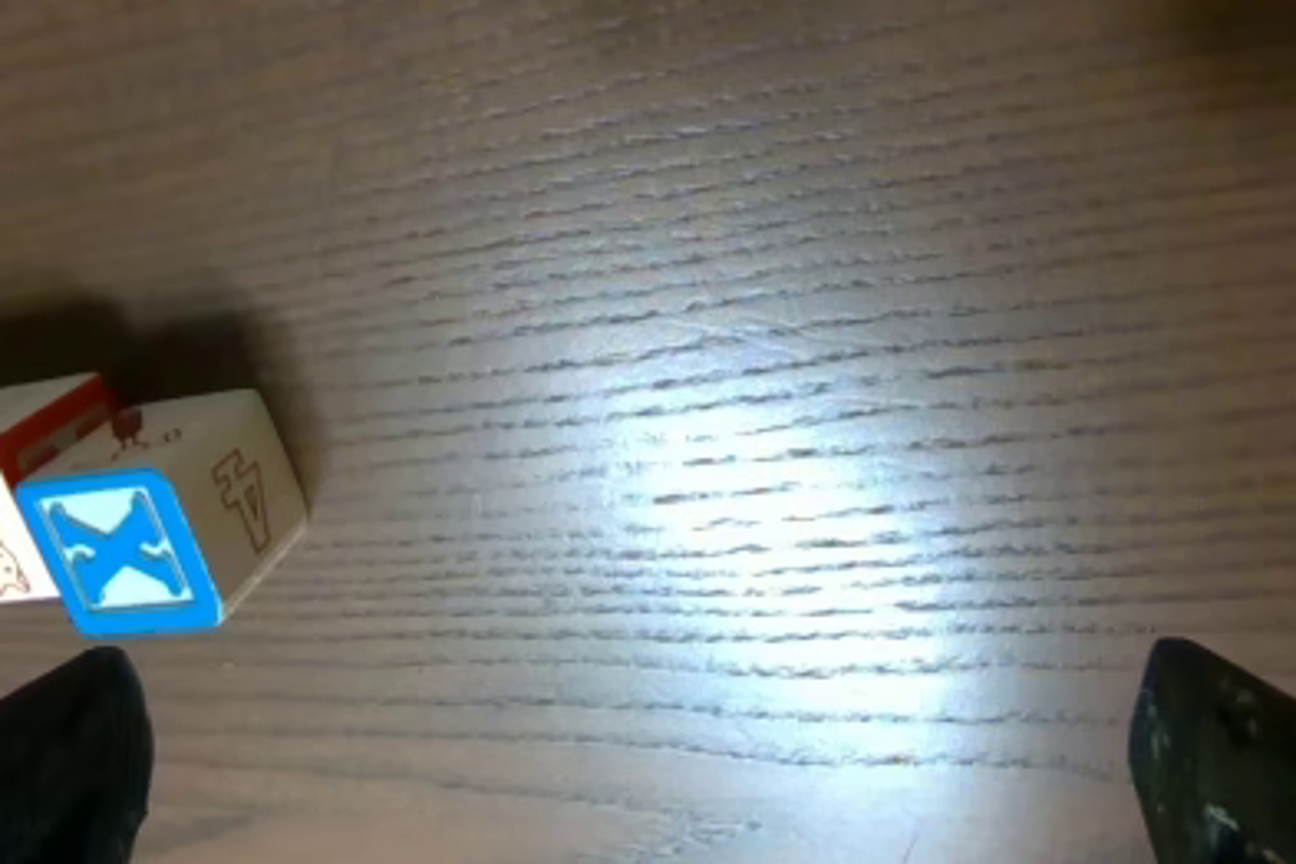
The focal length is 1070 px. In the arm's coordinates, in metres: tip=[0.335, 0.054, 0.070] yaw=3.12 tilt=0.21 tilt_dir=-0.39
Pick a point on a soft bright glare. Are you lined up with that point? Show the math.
Soft bright glare: pixel (796, 469)
Spot straight below the gripper: (724, 391)
Gap right in the image ≈ 0.012 m
Gap up in the image ≈ -0.013 m
Image right, in the arm's axes = (cos(yaw), sin(yaw)) = (cos(3.12), sin(3.12)) = (-1.000, 0.022)
Image up, in the arm's axes = (-sin(yaw), cos(yaw)) = (-0.022, -1.000)
Move = gap right × image right + gap up × image up = 0.012 × (-1.000, 0.022) + (-0.013) × (-0.022, -1.000) = (-0.012, 0.013) m
Target = tip + move = (0.335, 0.054) + (-0.012, 0.013) = (0.323, 0.067) m
Distance to move = √((-0.012)² + 0.013²) = 0.018 m
Lined up (within 0.02 m)? 0.018 < 0.02, so yes
